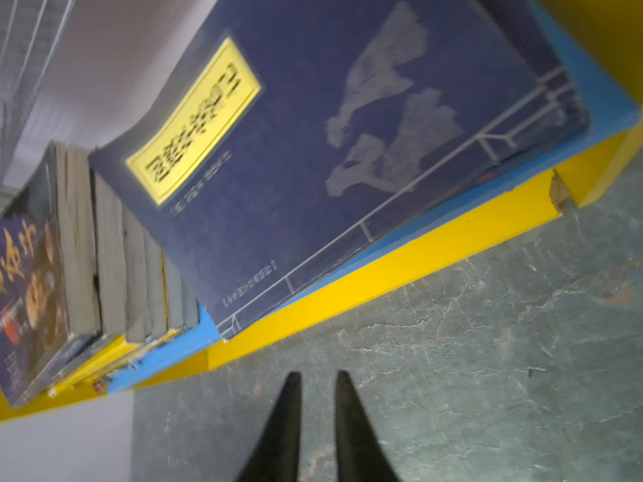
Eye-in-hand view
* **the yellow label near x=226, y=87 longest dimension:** 9.7 centimeters
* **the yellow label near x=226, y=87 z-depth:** 14.4 centimeters
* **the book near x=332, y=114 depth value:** 12.0 centimeters
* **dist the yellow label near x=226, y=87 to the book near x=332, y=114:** 6.5 centimeters
